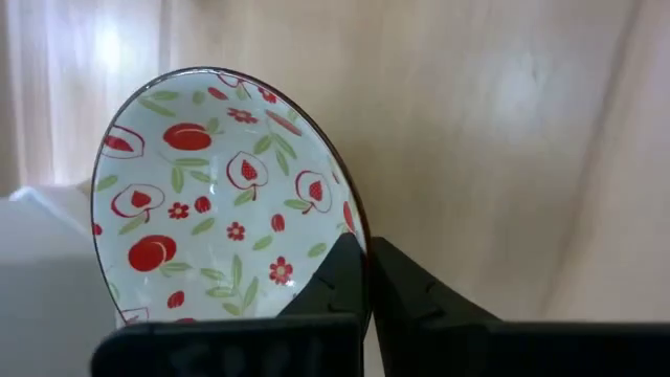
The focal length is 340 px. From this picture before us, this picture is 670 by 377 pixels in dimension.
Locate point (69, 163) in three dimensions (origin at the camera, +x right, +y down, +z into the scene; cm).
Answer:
(-19.2, -2.0, 24.0)

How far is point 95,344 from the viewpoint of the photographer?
0.563 feet

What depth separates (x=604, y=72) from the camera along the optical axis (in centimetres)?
15.3

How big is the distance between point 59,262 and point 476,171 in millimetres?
210

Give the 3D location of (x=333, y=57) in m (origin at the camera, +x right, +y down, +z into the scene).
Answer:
(-0.002, -0.073, 0.184)

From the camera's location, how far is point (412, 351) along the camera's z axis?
2.48 inches

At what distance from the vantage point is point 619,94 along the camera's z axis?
0.498 ft

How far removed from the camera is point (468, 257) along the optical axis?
175 millimetres

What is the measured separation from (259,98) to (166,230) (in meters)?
0.074

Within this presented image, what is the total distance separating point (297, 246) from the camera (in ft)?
0.463

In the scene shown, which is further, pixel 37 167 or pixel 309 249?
pixel 37 167

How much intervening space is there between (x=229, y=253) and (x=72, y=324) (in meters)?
0.088

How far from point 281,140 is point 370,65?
3.01 inches

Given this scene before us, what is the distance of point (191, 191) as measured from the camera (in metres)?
0.148

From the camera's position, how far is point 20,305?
0.467ft

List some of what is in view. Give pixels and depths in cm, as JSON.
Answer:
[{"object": "small bowl", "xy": [209, 199], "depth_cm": 15.0}]

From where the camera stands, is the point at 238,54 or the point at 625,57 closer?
the point at 625,57

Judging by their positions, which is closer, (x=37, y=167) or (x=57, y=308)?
(x=57, y=308)
